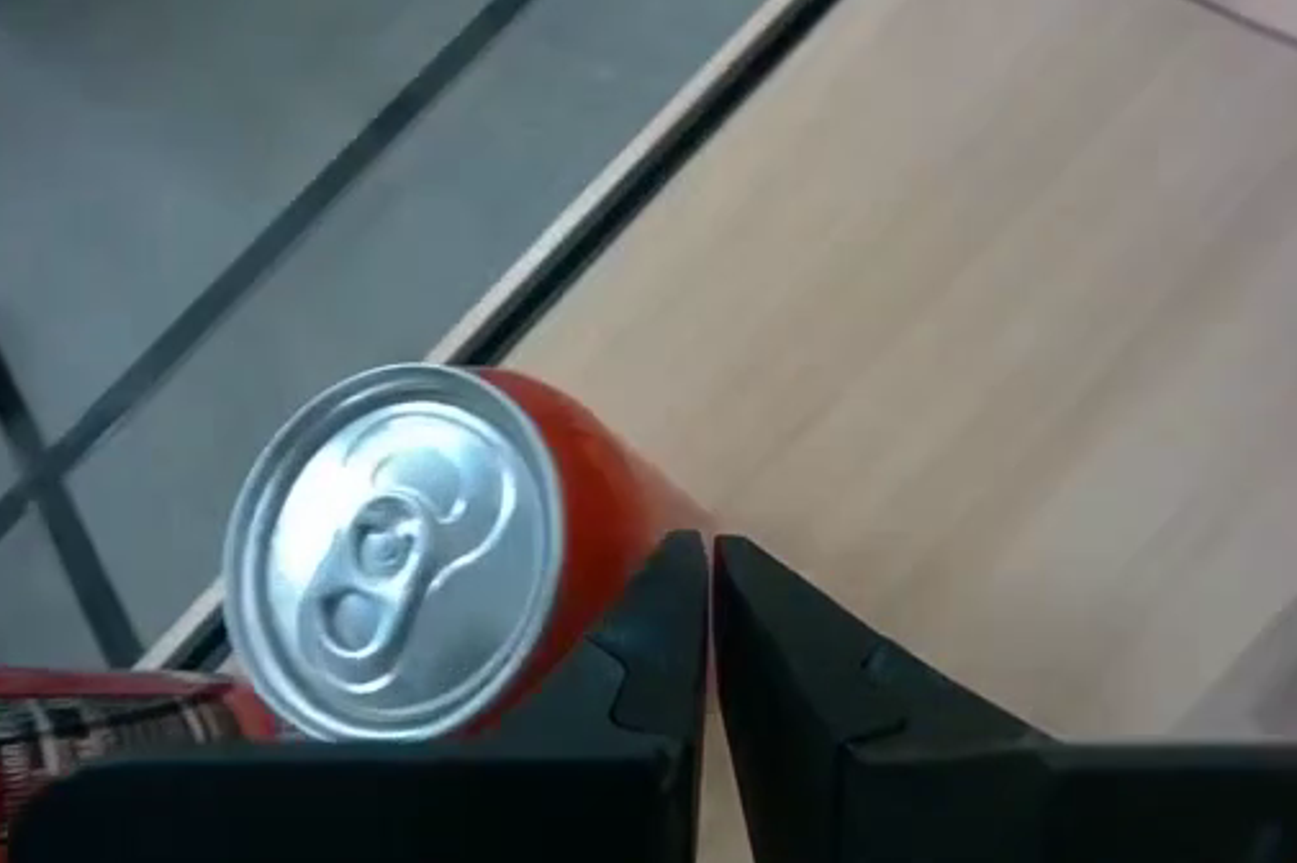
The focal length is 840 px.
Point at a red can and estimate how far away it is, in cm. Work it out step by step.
Location: (450, 522)
Opposite edges: (260, 692), (577, 403)
Size in the image = sqrt((577 - 260)**2 + (692 - 403)**2) = 429 px
Real size ~ 6.1 cm
Depth = focal length * real size / size in the image = 840 * 6.1 / 429 = 11.9 cm
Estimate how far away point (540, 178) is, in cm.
138.8
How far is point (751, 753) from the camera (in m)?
0.082
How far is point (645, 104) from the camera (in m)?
1.365
